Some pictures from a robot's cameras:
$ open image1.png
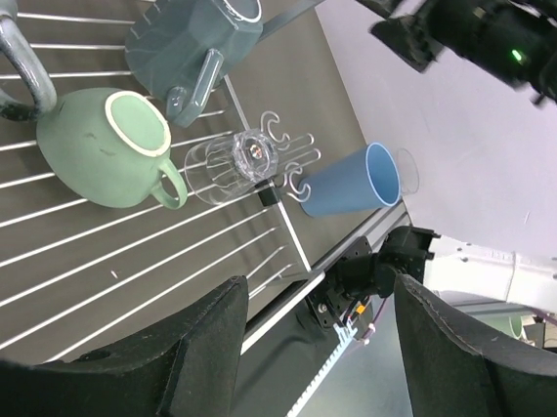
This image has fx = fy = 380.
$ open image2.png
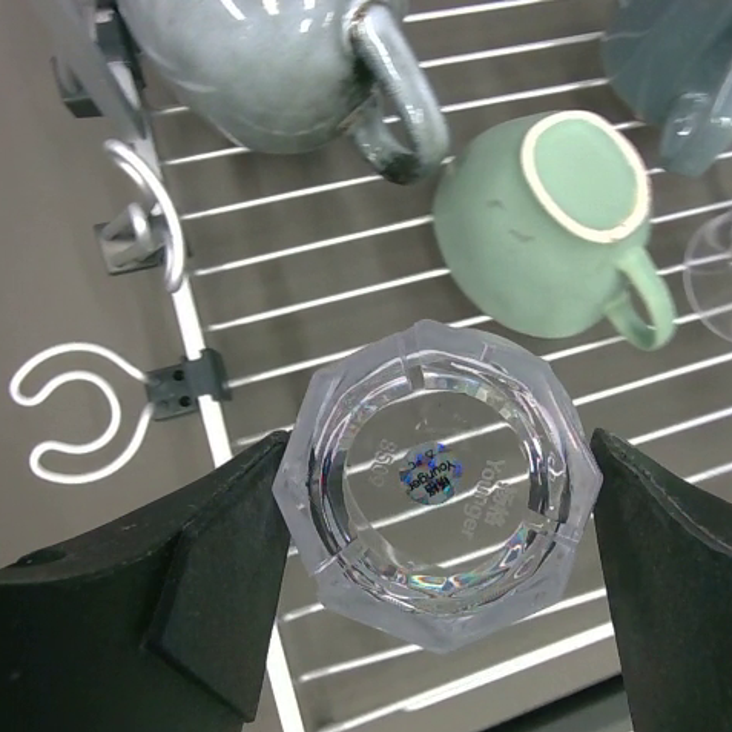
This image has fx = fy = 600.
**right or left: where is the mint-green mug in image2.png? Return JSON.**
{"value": "right"}

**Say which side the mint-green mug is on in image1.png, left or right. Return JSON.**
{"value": "left"}

